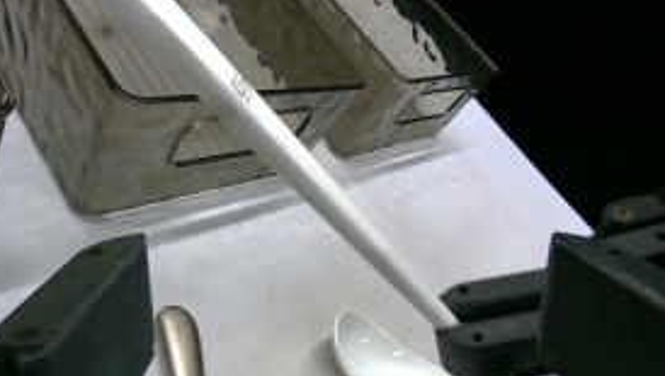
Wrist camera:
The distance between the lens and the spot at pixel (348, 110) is 37 centimeters.
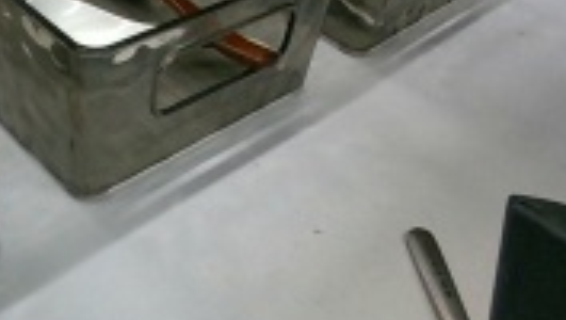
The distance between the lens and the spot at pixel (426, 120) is 38 centimeters.
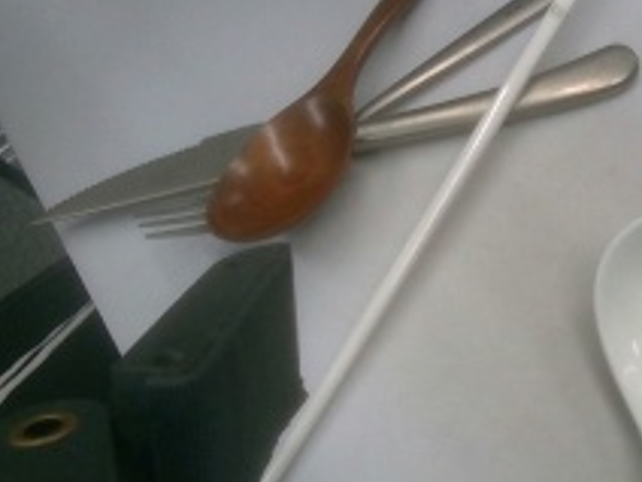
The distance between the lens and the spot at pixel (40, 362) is 32 centimeters.
